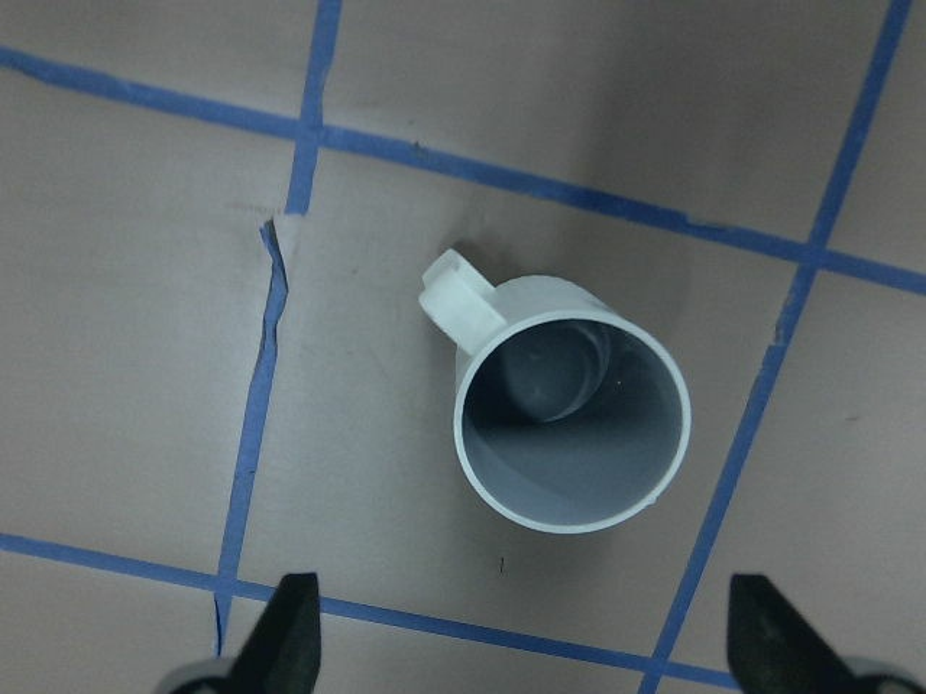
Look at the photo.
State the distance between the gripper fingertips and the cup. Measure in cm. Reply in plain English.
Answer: Approximately 18.0 centimetres.
